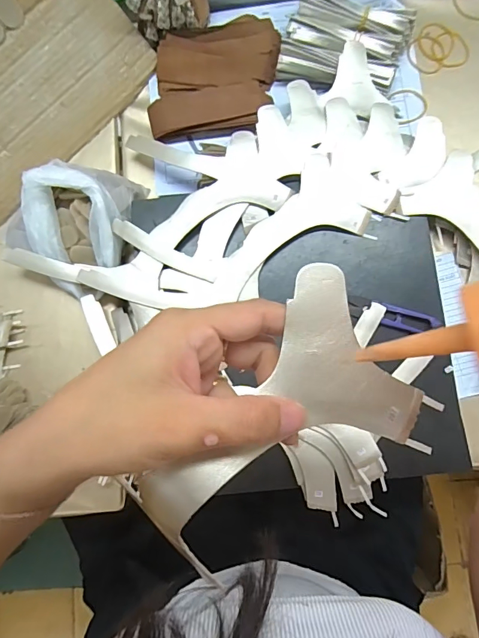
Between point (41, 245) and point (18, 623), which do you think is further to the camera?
point (18, 623)

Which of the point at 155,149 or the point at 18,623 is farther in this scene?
the point at 18,623

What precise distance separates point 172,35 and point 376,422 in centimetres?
46.8

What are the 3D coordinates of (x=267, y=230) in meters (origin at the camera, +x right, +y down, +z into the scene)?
(0.028, -0.090, 0.424)

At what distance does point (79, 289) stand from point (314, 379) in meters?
0.309

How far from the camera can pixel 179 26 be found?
1.511 ft

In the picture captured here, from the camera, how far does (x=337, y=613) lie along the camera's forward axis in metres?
0.246

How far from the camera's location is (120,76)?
473 mm

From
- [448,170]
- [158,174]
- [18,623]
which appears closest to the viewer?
[448,170]

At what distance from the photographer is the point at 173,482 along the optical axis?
183mm

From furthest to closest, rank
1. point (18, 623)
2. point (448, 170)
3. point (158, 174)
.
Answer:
point (18, 623)
point (158, 174)
point (448, 170)

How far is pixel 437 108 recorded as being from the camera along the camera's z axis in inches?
18.05

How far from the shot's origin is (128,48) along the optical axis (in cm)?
46.9

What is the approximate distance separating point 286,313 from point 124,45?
1.433 ft

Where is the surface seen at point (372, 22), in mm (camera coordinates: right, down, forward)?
(142, -317, 446)

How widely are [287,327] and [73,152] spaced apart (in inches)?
15.63

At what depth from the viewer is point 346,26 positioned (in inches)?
18.04

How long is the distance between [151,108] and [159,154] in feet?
0.212

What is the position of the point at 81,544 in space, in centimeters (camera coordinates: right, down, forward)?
(-21.5, 30.6, 56.6)

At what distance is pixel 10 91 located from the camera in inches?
17.33

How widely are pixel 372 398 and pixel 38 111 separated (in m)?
0.461

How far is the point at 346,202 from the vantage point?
0.424 metres

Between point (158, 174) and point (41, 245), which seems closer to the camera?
point (41, 245)
